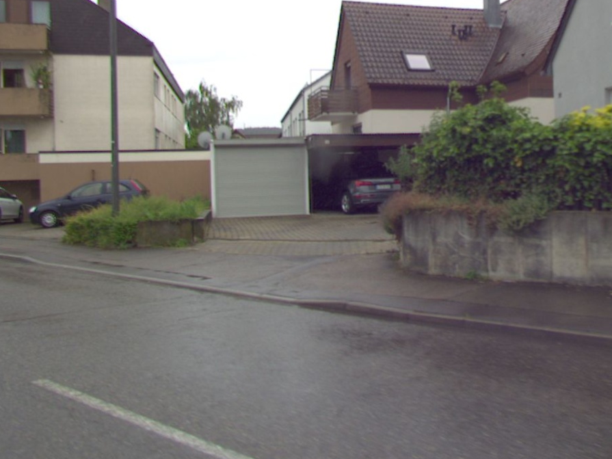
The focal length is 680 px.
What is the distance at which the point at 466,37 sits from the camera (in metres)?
28.3

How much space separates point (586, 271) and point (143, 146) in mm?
26802

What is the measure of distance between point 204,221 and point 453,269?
26.8ft

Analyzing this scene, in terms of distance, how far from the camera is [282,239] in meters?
15.5

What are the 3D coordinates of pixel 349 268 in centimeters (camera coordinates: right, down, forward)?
(71, 59, 1081)

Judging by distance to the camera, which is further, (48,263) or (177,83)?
(177,83)

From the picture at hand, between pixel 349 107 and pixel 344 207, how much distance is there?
7307mm

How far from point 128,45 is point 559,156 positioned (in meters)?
27.2

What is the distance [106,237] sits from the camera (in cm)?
1643

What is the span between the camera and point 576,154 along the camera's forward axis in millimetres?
8033

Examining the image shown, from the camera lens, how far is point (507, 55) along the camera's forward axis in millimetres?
25180

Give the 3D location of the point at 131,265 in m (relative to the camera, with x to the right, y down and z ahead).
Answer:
(-3.12, 0.61, 13.40)

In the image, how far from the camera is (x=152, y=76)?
32270 mm

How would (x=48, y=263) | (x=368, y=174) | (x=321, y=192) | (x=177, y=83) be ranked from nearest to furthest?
(x=48, y=263)
(x=368, y=174)
(x=321, y=192)
(x=177, y=83)

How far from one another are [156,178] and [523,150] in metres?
19.8

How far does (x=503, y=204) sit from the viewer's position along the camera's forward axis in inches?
347

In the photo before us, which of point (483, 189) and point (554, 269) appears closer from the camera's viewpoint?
point (554, 269)

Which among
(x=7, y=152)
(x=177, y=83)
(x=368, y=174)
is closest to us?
(x=368, y=174)

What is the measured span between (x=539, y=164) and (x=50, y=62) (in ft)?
91.6

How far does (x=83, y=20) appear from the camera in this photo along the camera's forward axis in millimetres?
31763

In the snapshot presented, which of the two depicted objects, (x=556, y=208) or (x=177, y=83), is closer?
(x=556, y=208)

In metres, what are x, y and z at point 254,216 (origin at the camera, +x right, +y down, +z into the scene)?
(-1.50, -0.40, 21.35)

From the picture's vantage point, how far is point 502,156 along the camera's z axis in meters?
9.03
